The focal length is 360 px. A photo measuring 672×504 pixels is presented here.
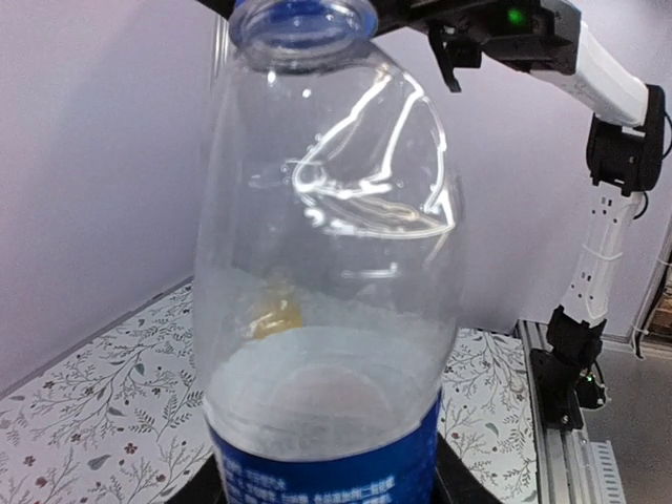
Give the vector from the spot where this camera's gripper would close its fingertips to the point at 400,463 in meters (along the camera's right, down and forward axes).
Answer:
(0.011, -0.016, -0.042)

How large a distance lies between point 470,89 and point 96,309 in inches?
31.53

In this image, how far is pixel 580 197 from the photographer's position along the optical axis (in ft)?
1.894

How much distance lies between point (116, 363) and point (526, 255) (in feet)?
2.528

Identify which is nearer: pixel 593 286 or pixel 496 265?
pixel 593 286

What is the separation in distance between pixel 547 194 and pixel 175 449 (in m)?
0.733

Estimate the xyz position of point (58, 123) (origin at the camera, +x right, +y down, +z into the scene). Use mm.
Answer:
(-419, -190, 415)

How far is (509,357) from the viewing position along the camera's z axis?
1.871 ft

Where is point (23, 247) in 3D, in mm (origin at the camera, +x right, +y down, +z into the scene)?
(-461, -1, 398)

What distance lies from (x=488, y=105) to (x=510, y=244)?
0.273 metres

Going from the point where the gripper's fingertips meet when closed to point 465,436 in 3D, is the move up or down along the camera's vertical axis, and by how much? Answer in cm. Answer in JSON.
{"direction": "down", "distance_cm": 19.8}

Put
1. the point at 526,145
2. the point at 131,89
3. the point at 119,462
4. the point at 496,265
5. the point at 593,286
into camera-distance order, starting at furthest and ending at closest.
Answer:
the point at 496,265 > the point at 526,145 > the point at 131,89 > the point at 593,286 > the point at 119,462

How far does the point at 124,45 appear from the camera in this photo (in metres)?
0.488

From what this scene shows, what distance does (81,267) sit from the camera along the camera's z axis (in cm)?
51.2

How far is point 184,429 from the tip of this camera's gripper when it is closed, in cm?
39.0

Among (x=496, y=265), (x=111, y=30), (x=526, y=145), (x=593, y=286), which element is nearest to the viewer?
(x=593, y=286)

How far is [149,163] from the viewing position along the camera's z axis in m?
0.627

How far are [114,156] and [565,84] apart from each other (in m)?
0.661

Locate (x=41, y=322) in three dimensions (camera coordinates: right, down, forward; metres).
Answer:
(-0.472, 0.122, 0.440)

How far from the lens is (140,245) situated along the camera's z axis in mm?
643

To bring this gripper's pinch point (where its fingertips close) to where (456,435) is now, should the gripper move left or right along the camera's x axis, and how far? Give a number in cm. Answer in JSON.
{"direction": "right", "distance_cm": 16.3}

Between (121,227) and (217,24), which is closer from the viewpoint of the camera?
(121,227)

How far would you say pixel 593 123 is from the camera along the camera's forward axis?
355 millimetres

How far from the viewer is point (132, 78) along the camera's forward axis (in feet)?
1.741

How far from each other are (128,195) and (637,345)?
109.1cm

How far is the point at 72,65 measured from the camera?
407mm

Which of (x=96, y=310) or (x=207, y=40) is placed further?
(x=207, y=40)
